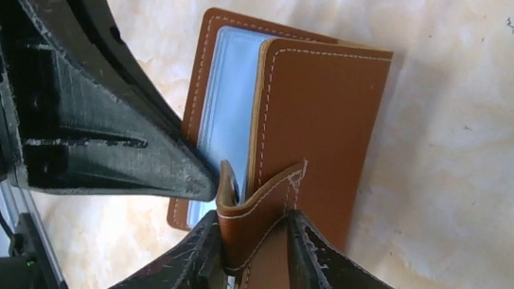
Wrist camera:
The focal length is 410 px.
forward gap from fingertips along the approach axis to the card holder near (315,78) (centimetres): 3
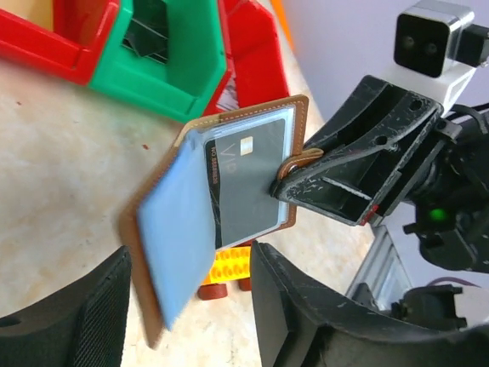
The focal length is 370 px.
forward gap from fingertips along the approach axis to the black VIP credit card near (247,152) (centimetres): 8
